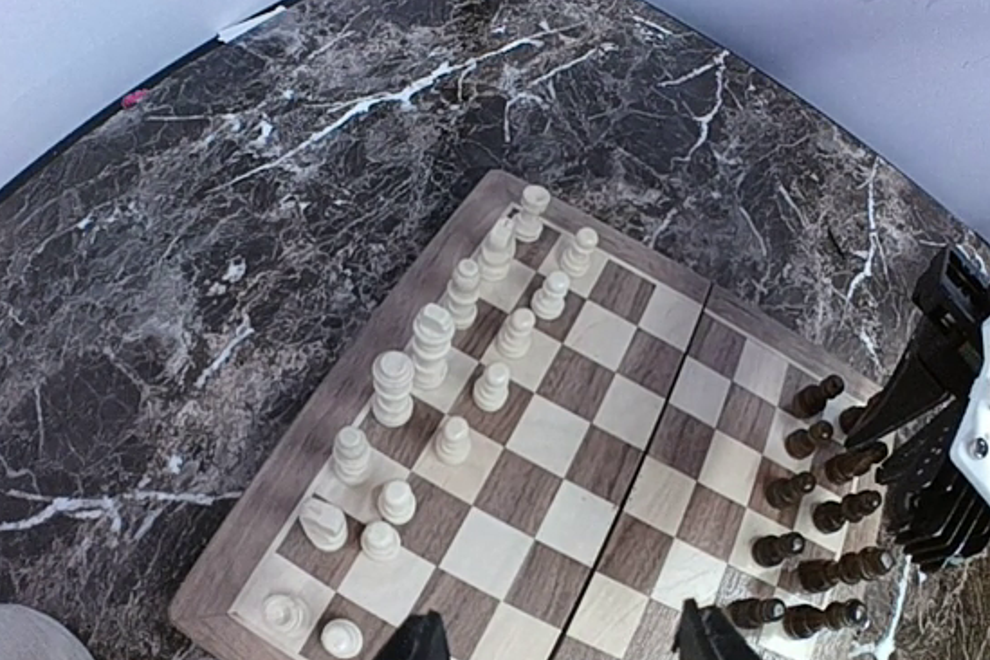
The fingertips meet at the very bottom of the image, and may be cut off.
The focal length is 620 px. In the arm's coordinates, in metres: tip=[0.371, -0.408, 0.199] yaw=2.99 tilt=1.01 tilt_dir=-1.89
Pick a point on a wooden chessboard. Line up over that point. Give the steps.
Wooden chessboard: at (606, 502)
Going straight down, the gripper lands at: (463, 651)
Offset right in the picture ≈ 0.061 m
Offset up in the picture ≈ 0.068 m
Picture right, in the arm's axes = (cos(yaw), sin(yaw)) = (cos(2.99), sin(2.99)) = (-0.989, 0.151)
Picture up, in the arm's axes = (-sin(yaw), cos(yaw)) = (-0.151, -0.989)
Move = offset right * picture right + offset up * picture up = 0.061 * (-0.989, 0.151) + 0.068 * (-0.151, -0.989) = (-0.071, -0.058) m
Goal = tip + move = (0.371, -0.408) + (-0.071, -0.058) = (0.300, -0.466) m
Length of the move = sqrt((-0.071)^2 + (-0.058)^2) = 0.092 m
Lined up to begin with (within 0.02 m)? 0.092 >= 0.02, so no
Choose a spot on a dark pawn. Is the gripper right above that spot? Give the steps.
Dark pawn: at (770, 550)
Going straight down, the gripper lands at: (463, 651)
Offset right in the picture ≈ 0.139 m
Offset up in the picture ≈ 0.043 m
Picture right, in the arm's axes = (cos(yaw), sin(yaw)) = (cos(2.99), sin(2.99)) = (-0.989, 0.151)
Picture up, in the arm's axes = (-sin(yaw), cos(yaw)) = (-0.151, -0.989)
Move = offset right * picture right + offset up * picture up = 0.139 * (-0.989, 0.151) + 0.043 * (-0.151, -0.989) = (-0.144, -0.022) m
Goal = tip + move = (0.371, -0.408) + (-0.144, -0.022) = (0.227, -0.430) m
Length of the move = sqrt((-0.144)^2 + (-0.022)^2) = 0.146 m
Lined up (within 0.02 m)? 0.146 >= 0.02, so no
